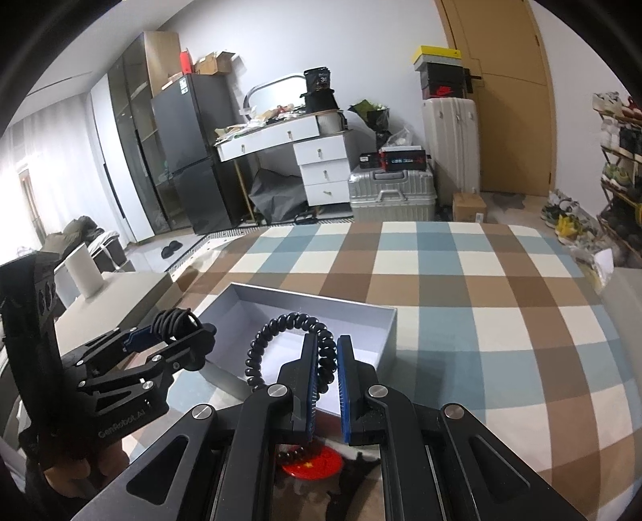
Query: How far does the spot at <360, 436> lie from the point of view of this shot? In centimeters, please. Round it.
Result: 7
Query: How far from the camera would you say the red disc is? In centimeters, please. Round it.
Result: 13
Query: What's the distance from my viewpoint to the spot at <337, 290>? In centimeters, please. Round it.
Result: 32
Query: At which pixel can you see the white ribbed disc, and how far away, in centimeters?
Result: Can't see any white ribbed disc
